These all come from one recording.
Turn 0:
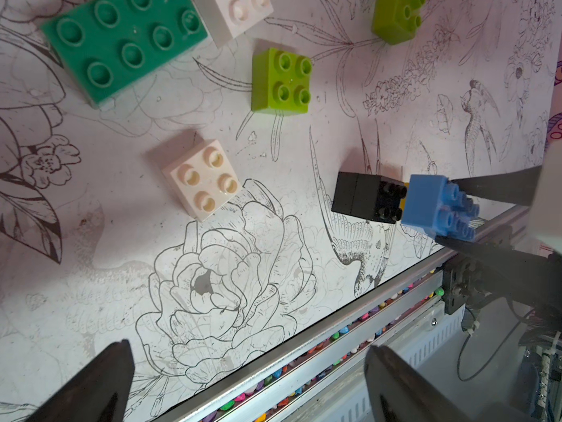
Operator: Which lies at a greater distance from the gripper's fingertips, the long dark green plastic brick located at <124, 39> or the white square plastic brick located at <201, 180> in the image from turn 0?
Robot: the long dark green plastic brick
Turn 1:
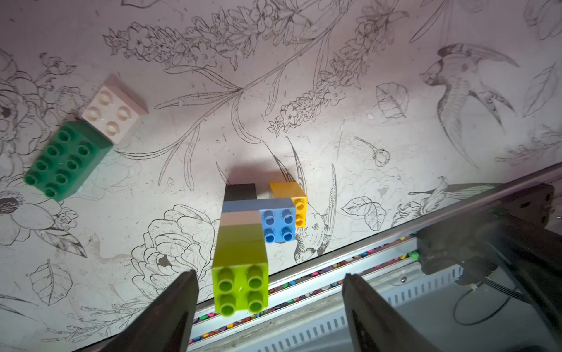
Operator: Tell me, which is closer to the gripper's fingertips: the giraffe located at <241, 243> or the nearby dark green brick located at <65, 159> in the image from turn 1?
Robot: the giraffe
